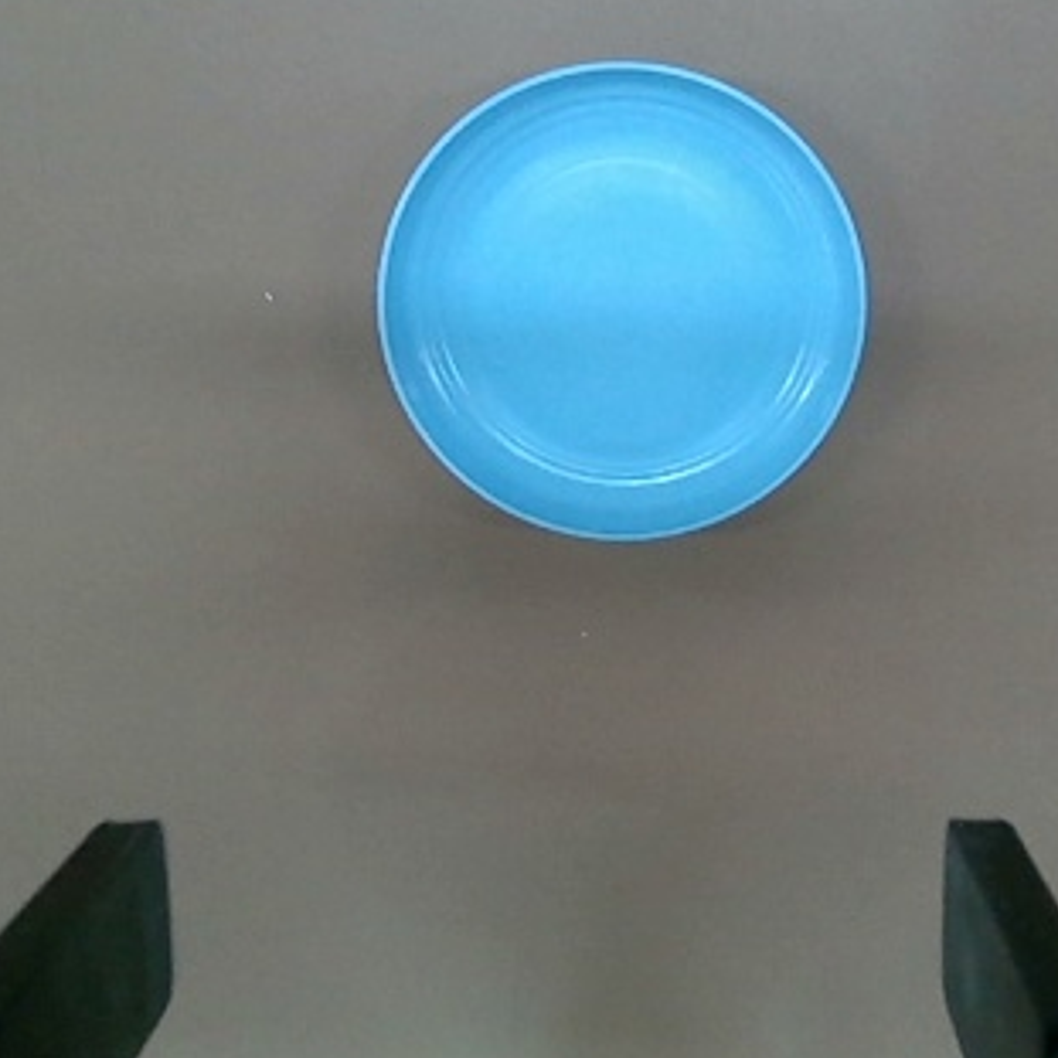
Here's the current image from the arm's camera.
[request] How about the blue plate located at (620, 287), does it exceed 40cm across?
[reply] no
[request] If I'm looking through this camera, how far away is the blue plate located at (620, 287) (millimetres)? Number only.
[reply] 552
